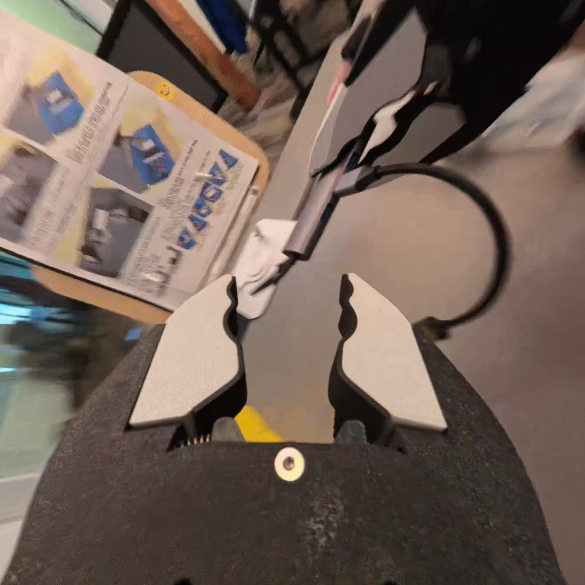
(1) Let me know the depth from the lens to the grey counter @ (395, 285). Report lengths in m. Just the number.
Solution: 0.350
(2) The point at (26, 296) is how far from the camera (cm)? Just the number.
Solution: 407.7
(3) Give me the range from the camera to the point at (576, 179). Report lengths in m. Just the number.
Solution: 0.260
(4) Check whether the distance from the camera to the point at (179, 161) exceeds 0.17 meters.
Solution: yes
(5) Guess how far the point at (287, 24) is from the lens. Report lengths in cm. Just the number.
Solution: 192.7
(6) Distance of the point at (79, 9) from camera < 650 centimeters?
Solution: yes
